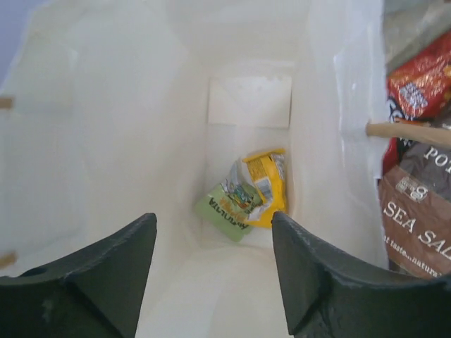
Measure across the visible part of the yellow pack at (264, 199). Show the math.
True span ≈ 10.5 cm
Edges: (263, 152), (266, 227)
Apparent span = √((266 - 263)² + (227 - 152)²) = 75 px
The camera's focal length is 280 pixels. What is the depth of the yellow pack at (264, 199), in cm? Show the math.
Depth = focal length · true span / apparent span = 280 · 10.5 / 75 = 39.2 cm
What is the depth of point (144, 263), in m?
0.123
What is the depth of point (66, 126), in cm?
16.0
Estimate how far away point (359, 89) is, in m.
0.111
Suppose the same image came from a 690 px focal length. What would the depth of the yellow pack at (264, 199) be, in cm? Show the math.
Depth = focal length · true span / apparent span = 690 · 10.5 / 75 = 96.6 cm
